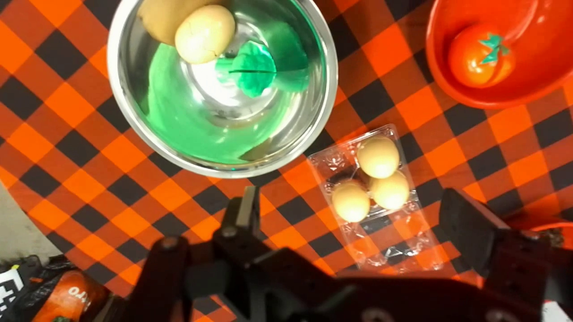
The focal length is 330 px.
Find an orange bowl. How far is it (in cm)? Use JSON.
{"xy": [548, 58], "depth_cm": 32.7}
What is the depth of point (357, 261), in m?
0.511
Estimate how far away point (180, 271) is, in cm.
9.5
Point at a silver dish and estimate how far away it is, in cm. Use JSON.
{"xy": [214, 169], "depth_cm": 33.7}
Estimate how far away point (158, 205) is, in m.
0.456
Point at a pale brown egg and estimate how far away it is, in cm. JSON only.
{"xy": [206, 33], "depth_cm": 30.2}
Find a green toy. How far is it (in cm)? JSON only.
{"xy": [254, 69], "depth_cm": 31.4}
